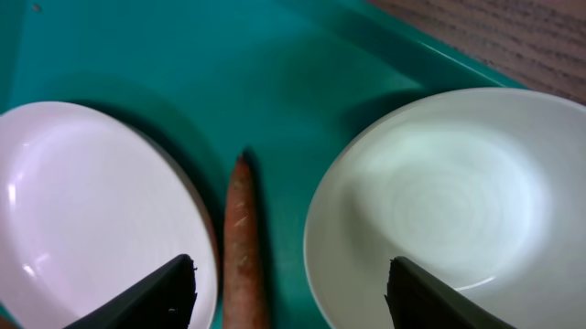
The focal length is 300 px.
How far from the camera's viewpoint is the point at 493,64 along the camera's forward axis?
0.431 feet

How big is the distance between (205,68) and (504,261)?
0.592ft

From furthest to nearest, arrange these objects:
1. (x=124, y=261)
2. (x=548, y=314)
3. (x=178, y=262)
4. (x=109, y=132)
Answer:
(x=124, y=261) > (x=109, y=132) > (x=548, y=314) > (x=178, y=262)

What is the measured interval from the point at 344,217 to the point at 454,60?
0.09 m

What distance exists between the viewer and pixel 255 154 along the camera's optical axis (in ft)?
0.54

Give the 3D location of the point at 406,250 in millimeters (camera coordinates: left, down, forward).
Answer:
(-59, 45, 152)

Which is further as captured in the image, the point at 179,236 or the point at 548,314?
the point at 179,236

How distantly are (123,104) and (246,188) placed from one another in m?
0.09

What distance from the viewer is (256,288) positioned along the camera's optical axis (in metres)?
0.16

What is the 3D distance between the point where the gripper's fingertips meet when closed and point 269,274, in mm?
91

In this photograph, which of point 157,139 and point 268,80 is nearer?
point 268,80

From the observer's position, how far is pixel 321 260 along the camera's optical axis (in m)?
0.12

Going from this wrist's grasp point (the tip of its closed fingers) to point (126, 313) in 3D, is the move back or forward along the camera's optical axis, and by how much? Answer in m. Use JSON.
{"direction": "back", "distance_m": 0.036}

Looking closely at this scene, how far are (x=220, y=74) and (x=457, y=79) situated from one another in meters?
0.12

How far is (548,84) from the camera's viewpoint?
128mm

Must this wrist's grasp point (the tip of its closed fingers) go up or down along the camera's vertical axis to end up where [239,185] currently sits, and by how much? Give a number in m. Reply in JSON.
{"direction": "up", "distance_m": 0.023}

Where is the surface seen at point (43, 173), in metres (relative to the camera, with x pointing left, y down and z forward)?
(0.164, 0.007, 0.195)

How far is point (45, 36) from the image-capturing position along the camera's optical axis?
0.18 meters

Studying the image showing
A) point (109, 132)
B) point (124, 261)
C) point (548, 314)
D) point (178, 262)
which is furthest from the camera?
point (124, 261)

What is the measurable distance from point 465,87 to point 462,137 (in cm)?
2.2

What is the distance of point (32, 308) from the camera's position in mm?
216

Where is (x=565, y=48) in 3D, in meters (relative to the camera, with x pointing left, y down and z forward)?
(-0.116, -0.048, 0.125)

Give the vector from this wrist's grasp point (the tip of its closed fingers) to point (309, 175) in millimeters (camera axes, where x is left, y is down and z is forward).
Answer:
(-10, -29, 64)

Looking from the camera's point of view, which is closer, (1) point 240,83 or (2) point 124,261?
(1) point 240,83

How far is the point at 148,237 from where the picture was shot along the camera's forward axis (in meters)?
0.19

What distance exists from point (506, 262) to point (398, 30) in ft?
0.40

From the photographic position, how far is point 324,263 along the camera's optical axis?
0.12 m
